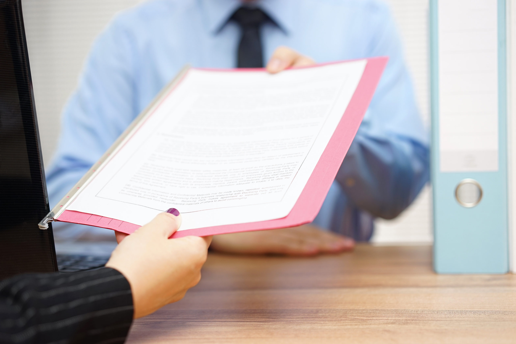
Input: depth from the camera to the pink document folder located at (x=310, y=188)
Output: roughly 0.407 m
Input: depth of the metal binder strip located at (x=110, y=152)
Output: roughly 0.496 m
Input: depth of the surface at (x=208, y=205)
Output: roughly 0.426 m
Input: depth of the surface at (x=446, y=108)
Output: roughly 0.519 m
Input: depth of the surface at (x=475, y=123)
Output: roughly 0.516 m
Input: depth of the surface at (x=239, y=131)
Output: roughly 0.498 m
